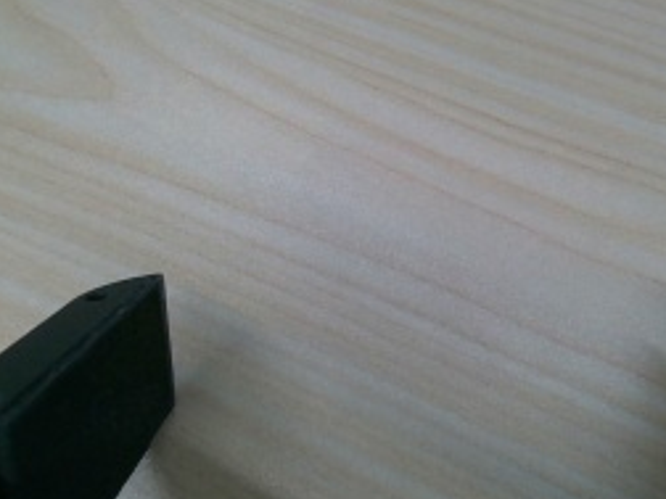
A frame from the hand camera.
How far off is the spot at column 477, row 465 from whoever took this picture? 9.2 cm
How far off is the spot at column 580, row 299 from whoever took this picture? 10.5 cm
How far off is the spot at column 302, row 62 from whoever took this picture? 13.7 cm
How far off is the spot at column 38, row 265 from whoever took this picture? 11.5 cm
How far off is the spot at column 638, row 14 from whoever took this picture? 13.8 cm
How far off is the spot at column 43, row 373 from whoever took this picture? 6.0 cm
